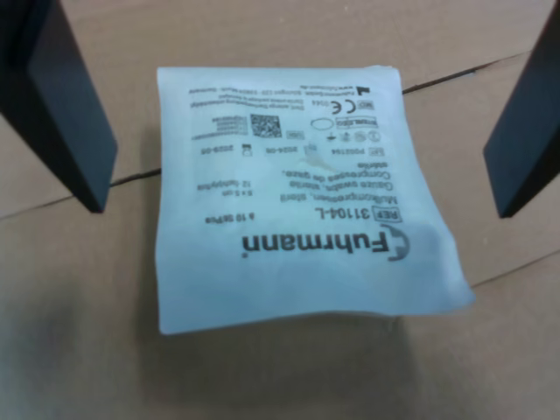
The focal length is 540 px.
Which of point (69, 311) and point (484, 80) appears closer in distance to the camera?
point (69, 311)

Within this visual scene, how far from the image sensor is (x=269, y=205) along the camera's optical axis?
5.29 inches

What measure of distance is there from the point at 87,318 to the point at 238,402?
4.6 centimetres

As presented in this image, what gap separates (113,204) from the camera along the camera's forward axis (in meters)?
0.164

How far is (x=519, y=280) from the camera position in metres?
0.162

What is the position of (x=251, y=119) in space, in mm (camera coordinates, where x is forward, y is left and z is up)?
(150, 9, 25)

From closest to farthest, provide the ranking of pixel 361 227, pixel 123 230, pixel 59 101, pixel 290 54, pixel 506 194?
pixel 59 101, pixel 506 194, pixel 361 227, pixel 123 230, pixel 290 54

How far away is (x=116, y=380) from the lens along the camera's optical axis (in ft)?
0.456

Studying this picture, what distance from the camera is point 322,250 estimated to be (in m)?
0.130

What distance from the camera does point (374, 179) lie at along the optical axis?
0.469 ft

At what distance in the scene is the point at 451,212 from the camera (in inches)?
6.78

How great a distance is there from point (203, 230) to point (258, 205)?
0.015m

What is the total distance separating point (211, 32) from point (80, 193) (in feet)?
0.383

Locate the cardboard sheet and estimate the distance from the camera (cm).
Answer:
(80, 351), 14.2 cm

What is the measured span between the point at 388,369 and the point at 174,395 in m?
0.056

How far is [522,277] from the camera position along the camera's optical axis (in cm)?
16.3

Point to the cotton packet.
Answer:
(302, 197)

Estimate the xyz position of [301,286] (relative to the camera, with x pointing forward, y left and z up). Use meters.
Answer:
(0.125, -0.004, -0.018)

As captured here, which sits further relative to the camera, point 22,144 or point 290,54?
point 290,54
